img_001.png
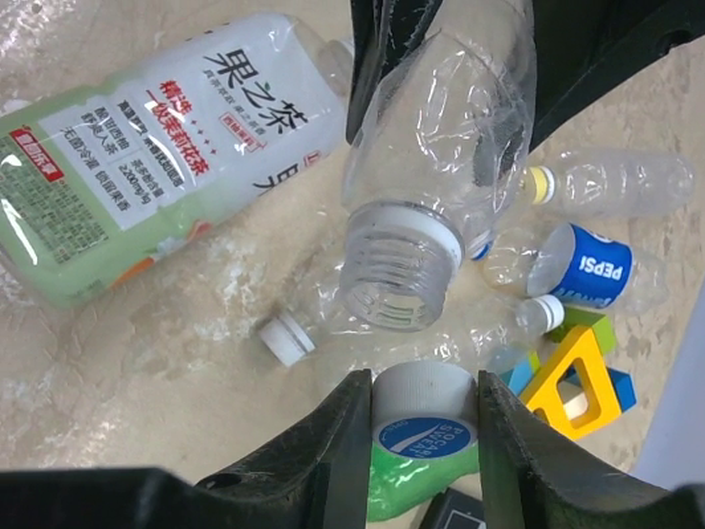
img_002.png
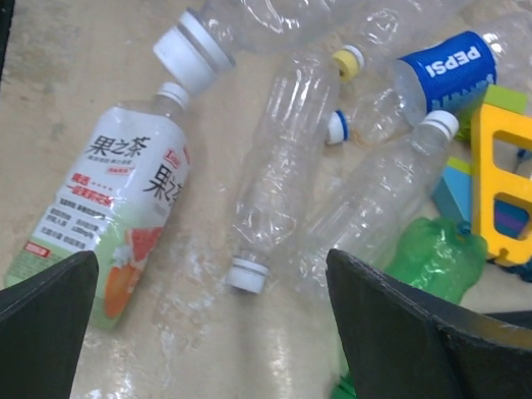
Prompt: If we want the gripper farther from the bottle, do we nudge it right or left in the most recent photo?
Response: right

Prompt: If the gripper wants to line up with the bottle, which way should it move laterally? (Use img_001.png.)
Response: left

